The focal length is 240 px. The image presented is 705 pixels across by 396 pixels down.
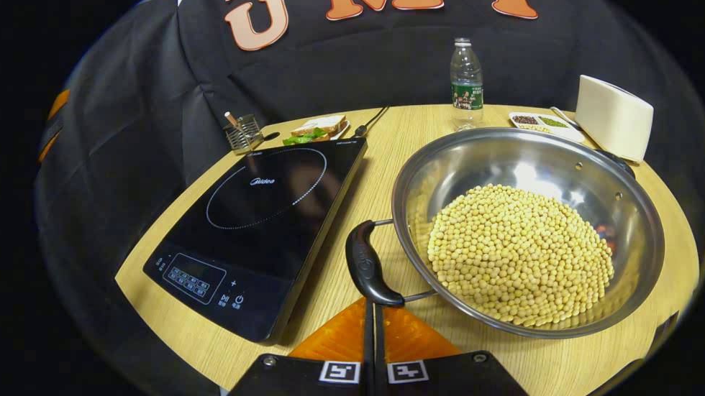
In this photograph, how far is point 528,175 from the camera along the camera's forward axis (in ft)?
0.784

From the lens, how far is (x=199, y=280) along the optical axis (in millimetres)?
191

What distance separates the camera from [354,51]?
0.599m

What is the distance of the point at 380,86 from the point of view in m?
0.665

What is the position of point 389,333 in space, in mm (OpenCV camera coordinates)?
(18, 79, 99)

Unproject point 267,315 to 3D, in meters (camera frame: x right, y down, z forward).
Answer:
(-0.070, 0.106, 0.153)

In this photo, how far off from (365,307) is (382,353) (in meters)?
0.044

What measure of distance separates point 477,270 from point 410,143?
0.317m

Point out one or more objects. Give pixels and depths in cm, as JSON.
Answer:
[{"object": "black curved plastic handle", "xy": [364, 273], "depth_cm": 13.7}, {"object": "plate", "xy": [342, 131], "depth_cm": 51.1}]

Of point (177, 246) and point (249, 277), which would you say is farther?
point (177, 246)

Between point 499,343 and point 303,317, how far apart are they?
0.189m

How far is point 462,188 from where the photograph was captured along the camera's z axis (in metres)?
0.263

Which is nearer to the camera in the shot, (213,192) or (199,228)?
(199,228)

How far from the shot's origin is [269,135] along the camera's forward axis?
65.6cm

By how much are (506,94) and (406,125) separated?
0.396 meters

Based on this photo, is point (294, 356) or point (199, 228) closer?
point (294, 356)

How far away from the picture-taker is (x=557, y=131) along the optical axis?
0.307 m

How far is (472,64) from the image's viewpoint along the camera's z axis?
0.996ft
